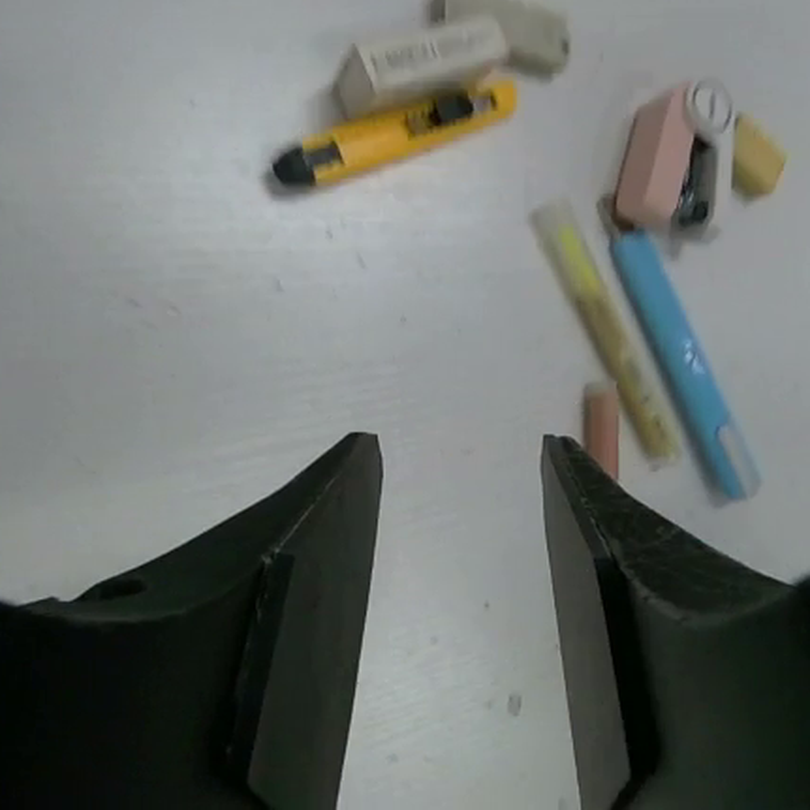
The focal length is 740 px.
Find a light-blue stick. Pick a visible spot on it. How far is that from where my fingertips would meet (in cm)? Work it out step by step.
Where the fingertips would meet: pixel (459, 450), depth ≈ 14.9 cm
Light-blue stick: pixel (685, 363), depth ≈ 30.9 cm
Ahead = object depth - fingertip depth = 30.9 - 14.9 = 16.0 cm
Right of the fingertips ≈ 8.8 cm
Down from the fingertips ≈ -1.9 cm
Distance = √(ahead² + right² + down²) = √(16.0² + 8.8² + (-1.9)²) = 18.4 cm
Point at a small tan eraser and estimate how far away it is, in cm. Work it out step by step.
Pixel: (758, 155)
Edge pixels: (757, 198), (761, 129)
Size in the image = √((761 - 757)² + (198 - 129)²) = 69 px
Physical size ≈ 3.1 cm
Distance = focal length · physical size / size in the image = 740 · 3.1 / 69 = 33.2 cm
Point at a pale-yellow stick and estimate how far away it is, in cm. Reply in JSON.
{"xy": [602, 326], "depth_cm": 29.4}
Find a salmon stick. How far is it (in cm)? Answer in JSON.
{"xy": [600, 425], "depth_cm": 29.1}
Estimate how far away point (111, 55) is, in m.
0.225
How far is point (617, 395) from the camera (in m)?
0.297
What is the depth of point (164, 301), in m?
0.227
